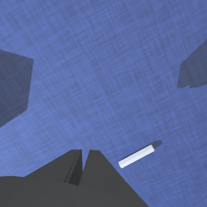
Question: Does the end effector need a leftward or rightward shift to align with the driver bit at 136,156?
[A] right
[B] left
Answer: [A]

Question: Forward gap along the gripper's axis between gripper tips and the driver bit at 136,156?
[A] 2.6 centimeters
[B] 1.4 centimeters
[C] 4.8 centimeters
Answer: [C]

